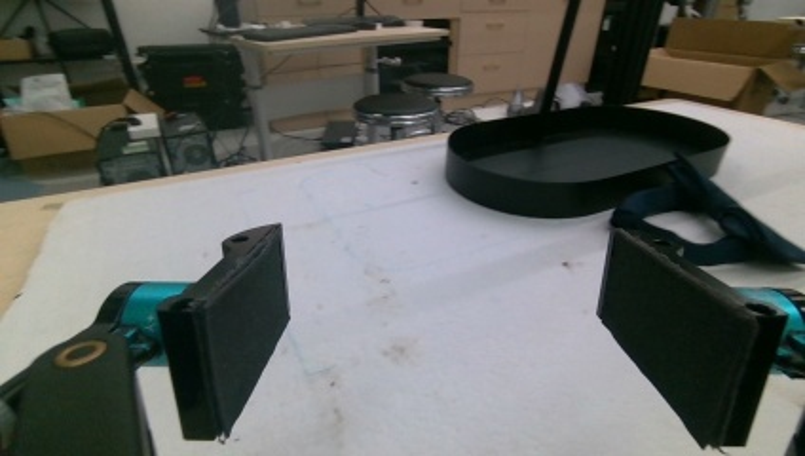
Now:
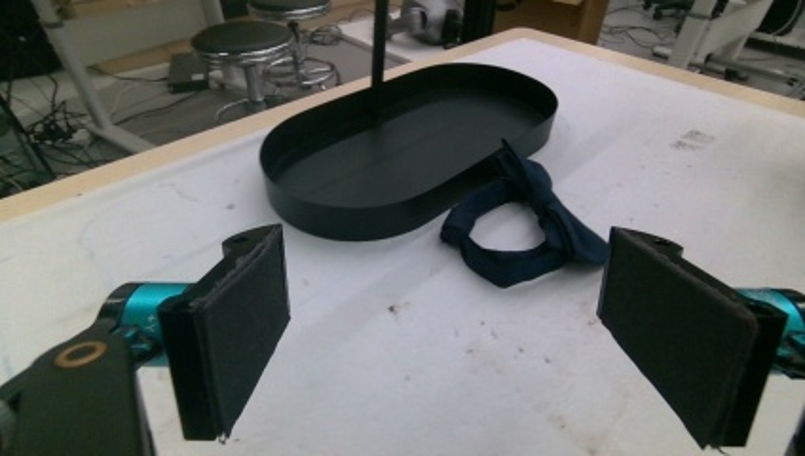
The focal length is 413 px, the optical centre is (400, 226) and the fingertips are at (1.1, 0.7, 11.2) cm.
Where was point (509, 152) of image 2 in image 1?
[683, 164]
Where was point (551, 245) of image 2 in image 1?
[736, 233]
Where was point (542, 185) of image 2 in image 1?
[720, 191]
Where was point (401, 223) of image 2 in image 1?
[568, 209]
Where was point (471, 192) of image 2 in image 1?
[642, 191]
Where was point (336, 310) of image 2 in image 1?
[515, 257]
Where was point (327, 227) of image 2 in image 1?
[501, 201]
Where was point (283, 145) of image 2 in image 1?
[466, 142]
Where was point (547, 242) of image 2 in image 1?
[731, 231]
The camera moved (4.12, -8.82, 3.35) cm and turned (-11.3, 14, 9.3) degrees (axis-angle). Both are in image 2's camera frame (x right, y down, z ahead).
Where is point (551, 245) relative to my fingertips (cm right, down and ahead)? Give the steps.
Match in image 1: (736, 233)
Lens distortion: small
With the camera's turn undone = (736, 233) rotated by (11.3, -14, -9.3) degrees = (591, 115)
Parallax in y = 115 − 245 = -130 px
Pixels from centre = 115 − 226 = -111 px
Depth = (focal length × move down − pixels from centre × move ahead) ÷ parallax = (413 × (-8.82) − (-111) × 3.35) ÷ (-130) = (-3642.66 − (-371.85)) ÷ (-130) = -3270.81 ÷ (-130) = 25.2 cm
Right of the camera = (x − centre x) × depth ÷ focal length = (551 − 400) × 25.2 ÷ 413 = 9.2 cm
Down from the camera = (y − centre y) × depth ÷ focal length = (245 − 226) × 25.2 ÷ 413 = 1.2 cm
From the fingertips = (right, down, depth) − fingertips = (9.2, 1.2, 25.2) − (1.1, 0.7, 11.2) = (8.1, 0.5, 14.0) cm
Between the fingers? no
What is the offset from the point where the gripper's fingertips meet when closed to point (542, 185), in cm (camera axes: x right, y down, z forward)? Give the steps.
Match in image 1: (720, 191)
Lens distortion: small
With the camera's turn undone = (720, 191) rotated by (11.3, -14, -9.3) degrees = (577, 78)
Parallax in y = 78 − 185 = -107 px
Pixels from centre = 78 − 226 = -148 px
Depth = (focal length × move down − pixels from centre × move ahead) ÷ parallax = (413 × (-8.82) − (-148) × 3.35) ÷ (-107) = (-3642.66 − (-495.8)) ÷ (-107) = -3146.86 ÷ (-107) = 29.4 cm
Right of the camera = (x − centre x) × depth ÷ focal length = (542 − 400) × 29.4 ÷ 413 = 10.1 cm
Down from the camera = (y − centre y) × depth ÷ focal length = (185 − 226) × 29.4 ÷ 413 = -2.9 cm
From the fingertips = (right, down, depth) − fingertips = (10.1, -2.9, 29.4) − (1.1, 0.7, 11.2) = (9.0, -3.6, 18.2) cm
Between the fingers? no
